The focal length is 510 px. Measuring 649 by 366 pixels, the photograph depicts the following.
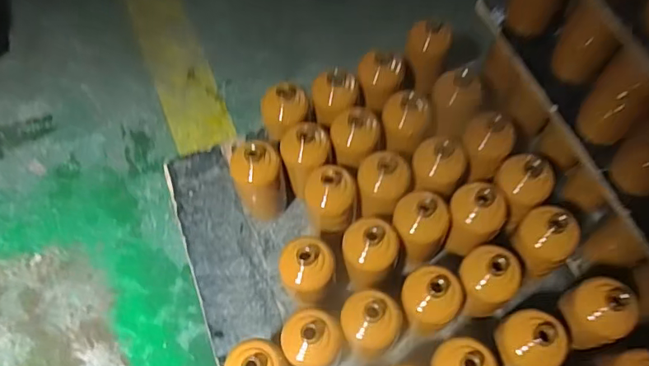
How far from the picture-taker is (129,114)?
114.7cm

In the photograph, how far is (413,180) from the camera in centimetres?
79.9

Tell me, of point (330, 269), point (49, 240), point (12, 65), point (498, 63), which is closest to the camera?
point (330, 269)

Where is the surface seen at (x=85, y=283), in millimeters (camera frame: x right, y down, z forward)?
(-470, 198, 995)

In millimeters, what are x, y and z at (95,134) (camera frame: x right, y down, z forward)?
(-511, -107, 1127)

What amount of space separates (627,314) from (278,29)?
93.2 cm

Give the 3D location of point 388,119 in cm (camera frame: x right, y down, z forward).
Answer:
(10.5, -10.4, 83.3)

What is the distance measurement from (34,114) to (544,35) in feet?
3.48

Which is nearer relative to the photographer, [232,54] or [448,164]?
[448,164]

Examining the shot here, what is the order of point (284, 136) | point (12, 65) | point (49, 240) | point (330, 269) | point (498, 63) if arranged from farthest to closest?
point (12, 65)
point (49, 240)
point (498, 63)
point (284, 136)
point (330, 269)

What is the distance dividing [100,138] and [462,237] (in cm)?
81.1

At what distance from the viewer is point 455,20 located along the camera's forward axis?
117.8cm

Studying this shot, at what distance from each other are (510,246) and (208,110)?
709 millimetres

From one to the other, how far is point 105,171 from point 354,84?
59.1 centimetres

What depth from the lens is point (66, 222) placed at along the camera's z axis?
1041mm

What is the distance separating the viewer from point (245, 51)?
1.20 metres

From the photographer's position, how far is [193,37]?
1.23 meters

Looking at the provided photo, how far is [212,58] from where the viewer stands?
3.926 ft

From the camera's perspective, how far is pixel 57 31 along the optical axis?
126.0 cm

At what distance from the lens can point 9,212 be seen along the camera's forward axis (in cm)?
105.8

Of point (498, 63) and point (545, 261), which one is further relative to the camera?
point (498, 63)

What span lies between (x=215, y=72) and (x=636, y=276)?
3.049ft

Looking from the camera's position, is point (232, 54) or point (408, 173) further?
point (232, 54)
